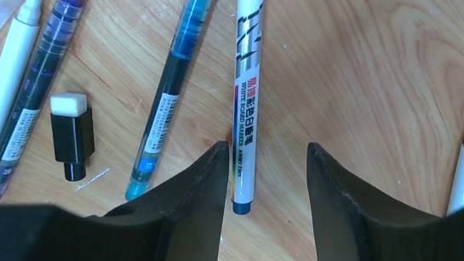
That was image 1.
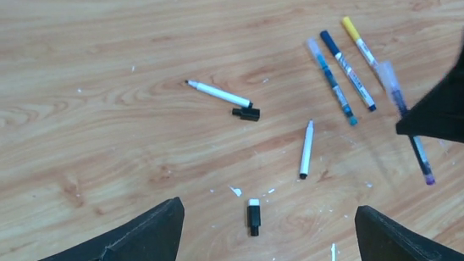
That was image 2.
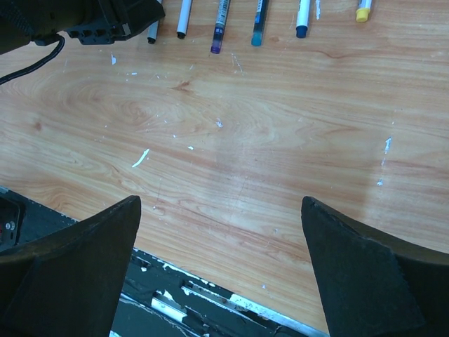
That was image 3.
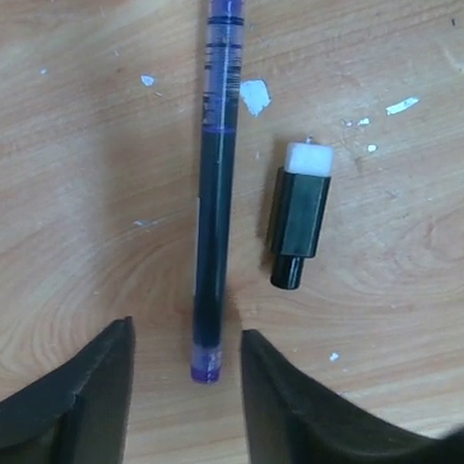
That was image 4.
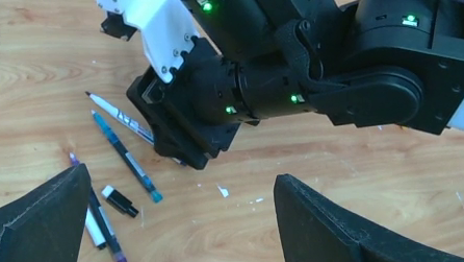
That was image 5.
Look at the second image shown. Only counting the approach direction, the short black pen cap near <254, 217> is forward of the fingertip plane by 111 mm.
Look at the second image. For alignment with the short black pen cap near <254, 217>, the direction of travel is left.
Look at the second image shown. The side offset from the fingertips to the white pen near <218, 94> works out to 68 mm left.
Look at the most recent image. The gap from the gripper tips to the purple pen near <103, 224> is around 256 mm.
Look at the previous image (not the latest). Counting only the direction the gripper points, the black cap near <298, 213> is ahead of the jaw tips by 19 mm.
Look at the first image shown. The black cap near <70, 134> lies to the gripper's left.
